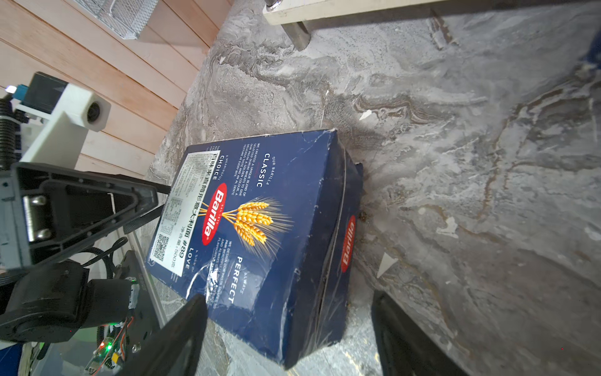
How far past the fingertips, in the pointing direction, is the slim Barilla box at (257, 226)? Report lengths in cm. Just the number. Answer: 5.6
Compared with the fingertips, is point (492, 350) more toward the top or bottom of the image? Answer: bottom
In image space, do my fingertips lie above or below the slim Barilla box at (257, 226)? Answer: below
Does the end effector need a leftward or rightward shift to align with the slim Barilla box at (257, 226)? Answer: left
